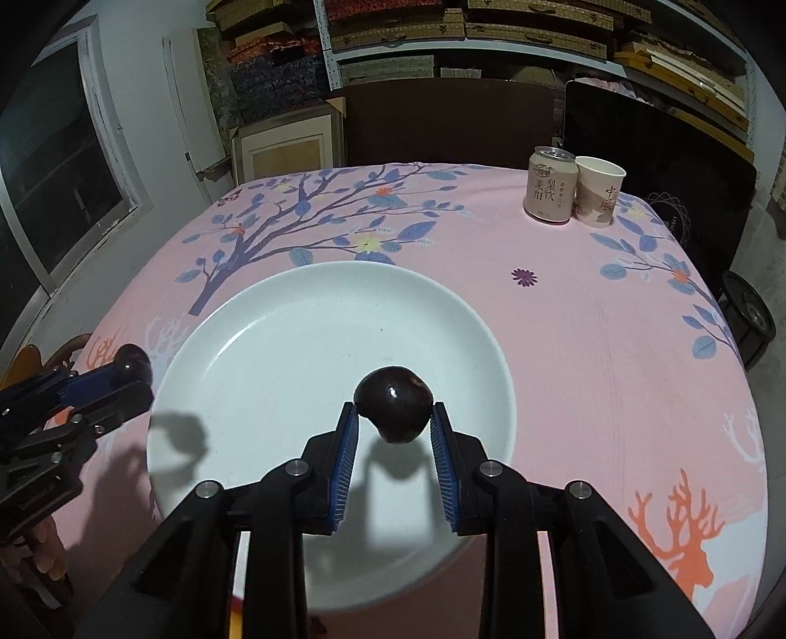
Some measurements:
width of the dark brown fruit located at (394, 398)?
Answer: 3.1 cm
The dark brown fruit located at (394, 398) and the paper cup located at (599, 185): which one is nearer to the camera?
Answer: The dark brown fruit
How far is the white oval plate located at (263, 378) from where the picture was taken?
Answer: 22.1 cm
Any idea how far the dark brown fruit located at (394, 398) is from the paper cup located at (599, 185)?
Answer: 36.3 cm
